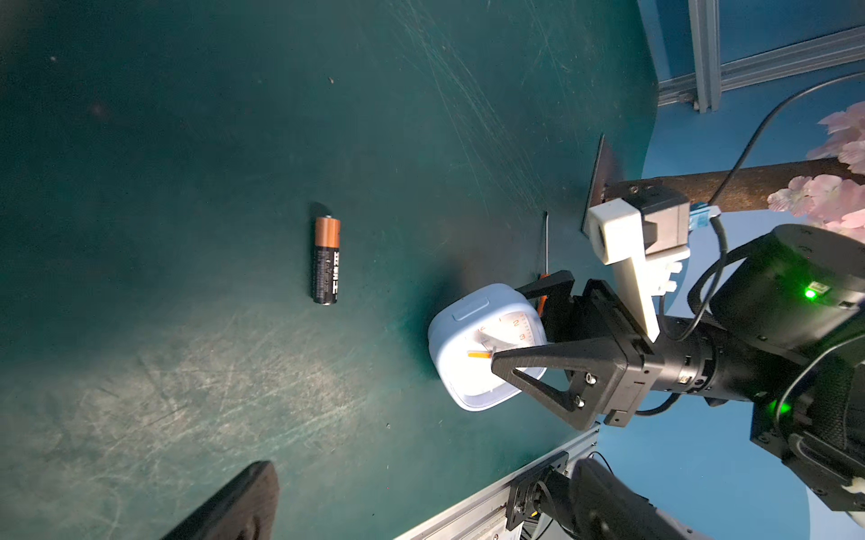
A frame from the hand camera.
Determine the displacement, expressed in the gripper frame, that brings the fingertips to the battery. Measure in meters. The fingertips need to go 0.061 m left, 0.022 m up and 0.107 m forward.
